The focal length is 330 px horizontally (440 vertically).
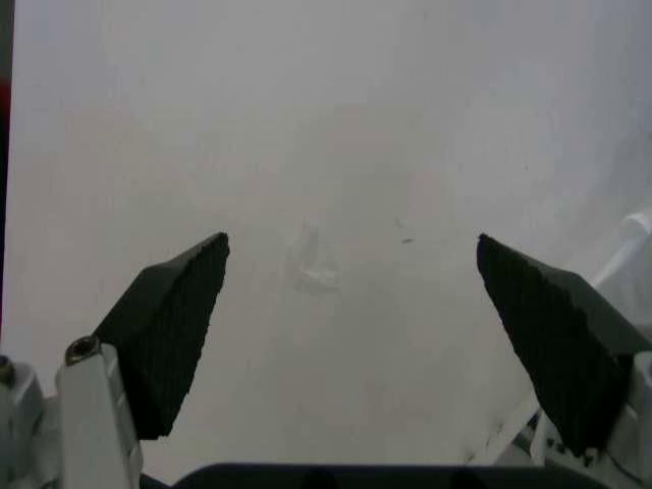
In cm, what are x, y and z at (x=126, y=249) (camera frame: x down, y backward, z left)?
(0.3, -46.0, 27.5)

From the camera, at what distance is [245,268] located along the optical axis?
446 millimetres

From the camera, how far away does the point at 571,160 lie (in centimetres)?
38.6

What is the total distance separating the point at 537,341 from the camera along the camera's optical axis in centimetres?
9.6

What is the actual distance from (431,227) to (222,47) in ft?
1.009

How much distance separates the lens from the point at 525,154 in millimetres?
390

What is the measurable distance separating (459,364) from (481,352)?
2.9 centimetres

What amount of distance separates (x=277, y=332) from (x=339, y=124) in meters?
0.224

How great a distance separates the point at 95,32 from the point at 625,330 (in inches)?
21.31

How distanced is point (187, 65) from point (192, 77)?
12 mm

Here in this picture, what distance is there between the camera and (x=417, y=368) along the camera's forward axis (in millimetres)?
445

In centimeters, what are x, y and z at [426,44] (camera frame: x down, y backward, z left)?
(-17.6, -38.0, -11.9)

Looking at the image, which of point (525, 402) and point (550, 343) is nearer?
point (550, 343)

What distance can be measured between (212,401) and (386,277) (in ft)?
0.944

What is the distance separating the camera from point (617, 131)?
37.7 centimetres

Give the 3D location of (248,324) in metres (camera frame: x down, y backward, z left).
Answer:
(0.081, -0.459, 0.105)

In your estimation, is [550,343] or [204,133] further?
[204,133]

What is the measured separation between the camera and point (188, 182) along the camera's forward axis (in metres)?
0.436

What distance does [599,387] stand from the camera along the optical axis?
0.075 metres

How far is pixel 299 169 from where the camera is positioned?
1.374ft
